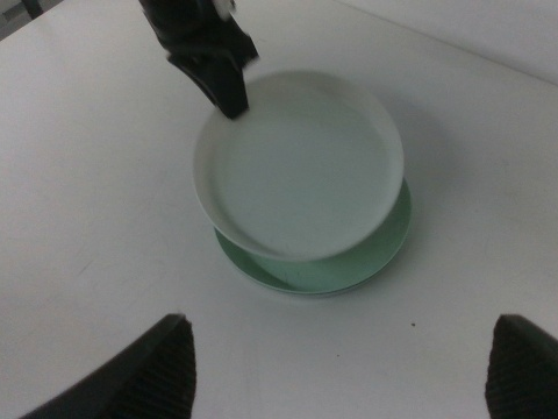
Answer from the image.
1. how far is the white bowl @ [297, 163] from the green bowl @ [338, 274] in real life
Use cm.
Estimated: 10.8 centimeters.
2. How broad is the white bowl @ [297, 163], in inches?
That'd be about 7.3 inches.
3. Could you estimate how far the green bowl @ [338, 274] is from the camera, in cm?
Maybe 46.4 centimeters.
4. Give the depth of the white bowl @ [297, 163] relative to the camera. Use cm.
Looks like 48.5 centimeters.
